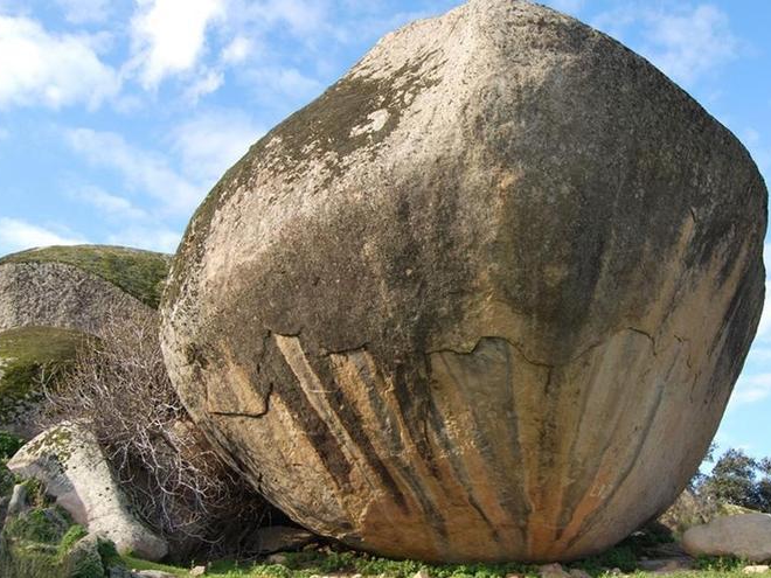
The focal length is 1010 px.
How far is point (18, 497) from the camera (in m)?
6.523
